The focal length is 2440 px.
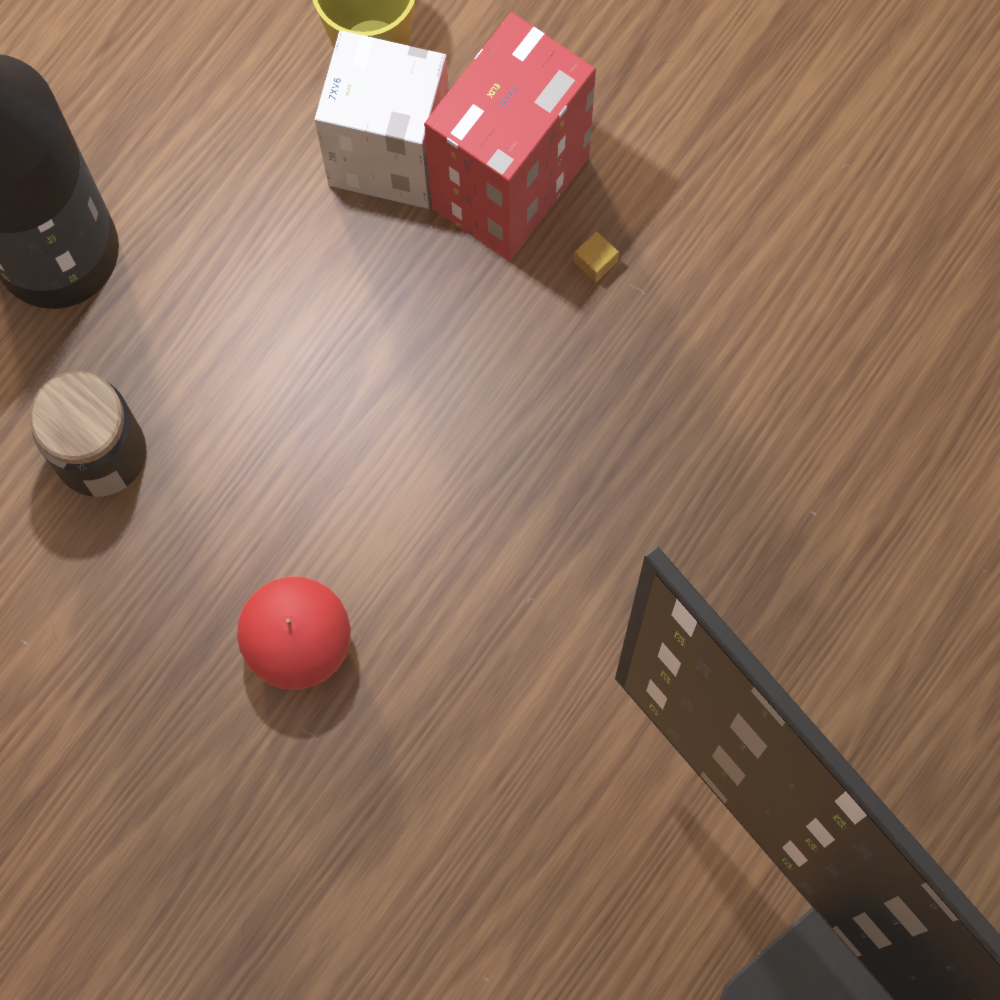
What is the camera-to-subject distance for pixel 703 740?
1395 millimetres

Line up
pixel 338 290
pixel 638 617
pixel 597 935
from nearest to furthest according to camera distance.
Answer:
pixel 638 617 < pixel 597 935 < pixel 338 290

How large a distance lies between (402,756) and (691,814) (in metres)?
0.194

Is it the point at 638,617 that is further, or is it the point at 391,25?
the point at 391,25

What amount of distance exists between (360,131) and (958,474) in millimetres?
465

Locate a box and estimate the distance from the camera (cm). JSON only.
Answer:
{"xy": [379, 117], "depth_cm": 159.1}

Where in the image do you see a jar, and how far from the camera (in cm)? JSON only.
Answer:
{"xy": [87, 433], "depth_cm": 156.7}

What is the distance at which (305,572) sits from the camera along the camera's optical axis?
5.398 feet

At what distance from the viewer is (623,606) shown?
1638mm

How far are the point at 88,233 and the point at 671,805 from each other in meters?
0.538

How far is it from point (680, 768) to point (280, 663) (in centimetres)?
27.4

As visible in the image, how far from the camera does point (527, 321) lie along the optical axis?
168.5 cm

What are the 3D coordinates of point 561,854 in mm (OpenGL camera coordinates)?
(40, -233, -1600)

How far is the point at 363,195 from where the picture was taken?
1708 mm

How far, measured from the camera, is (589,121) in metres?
1.640

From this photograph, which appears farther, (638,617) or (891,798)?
(891,798)

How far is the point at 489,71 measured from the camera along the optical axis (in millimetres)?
1559

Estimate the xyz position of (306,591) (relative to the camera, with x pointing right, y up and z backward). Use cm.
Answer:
(-12.5, -5.9, -158.0)

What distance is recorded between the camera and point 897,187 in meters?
1.706
